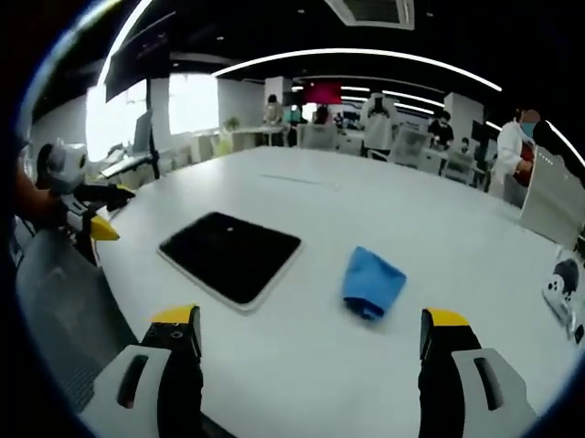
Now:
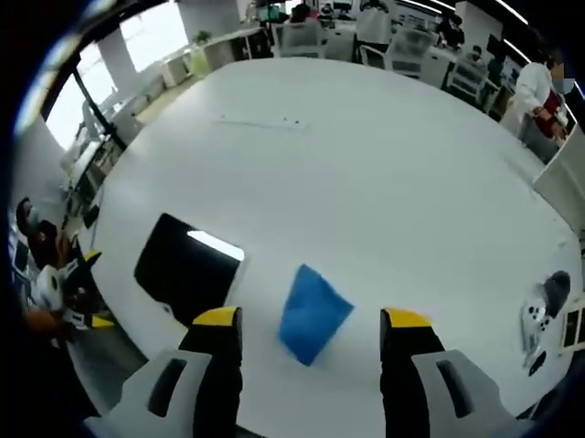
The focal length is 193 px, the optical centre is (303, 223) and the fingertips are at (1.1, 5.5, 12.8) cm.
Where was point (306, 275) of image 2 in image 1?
[362, 252]
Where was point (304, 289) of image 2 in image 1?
[362, 261]
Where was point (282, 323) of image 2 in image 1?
[344, 283]
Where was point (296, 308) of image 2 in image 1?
[357, 271]
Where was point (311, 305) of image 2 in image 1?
[370, 270]
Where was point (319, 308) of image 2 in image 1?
[377, 273]
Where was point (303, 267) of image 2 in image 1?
[358, 248]
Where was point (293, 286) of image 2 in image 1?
[352, 258]
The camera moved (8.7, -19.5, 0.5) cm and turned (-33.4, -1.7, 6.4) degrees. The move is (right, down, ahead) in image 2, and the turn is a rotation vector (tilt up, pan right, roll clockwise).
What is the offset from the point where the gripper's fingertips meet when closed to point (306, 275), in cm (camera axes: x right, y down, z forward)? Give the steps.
Match in image 1: (362, 252)
Lens distortion: small
Without the rotation = (362, 252) rotated by (33.4, 1.7, -6.4) degrees = (371, 125)
Shift in y = 125 - 275 = -150 px
Pixels from centre = 125 - 223 = -98 px
Depth = (focal length · move down - pixels from centre · move ahead) / shift = (193 · (-19.5) - (-98) · 0.5) / (-150) = (-3763.5 - (-49)) / (-150) = -3714.5 / (-150) = 24.8 cm
Right of the camera ≈ 0.5 cm
Down from the camera ≈ 6.8 cm
Offset = (right, down, depth) - fingertips = (0.5, 6.8, 24.8) - (1.1, 5.5, 12.8) = (-0.6, 1.3, 12.0) cm
Is that point where the fingertips would close? no
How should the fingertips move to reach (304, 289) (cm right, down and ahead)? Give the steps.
Match in image 1: (362, 261)
Lens distortion: small
Without the rotation = (362, 261) rotated by (33.4, 1.7, -6.4) degrees = (370, 136)
Shift in y = 136 - 289 = -153 px
Pixels from centre = 136 - 223 = -87 px
Depth = (focal length · move down - pixels from centre · move ahead) / shift = (193 · (-19.5) - (-87) · 0.5) / (-153) = (-3763.5 - (-43.5)) / (-153) = -3720 / (-153) = 24.3 cm
Right of the camera ≈ 0.2 cm
Down from the camera ≈ 8.7 cm
Offset = (right, down, depth) - fingertips = (0.2, 8.7, 24.3) - (1.1, 5.5, 12.8) = (-0.9, 3.2, 11.5) cm
Is that point where the fingertips would close? no
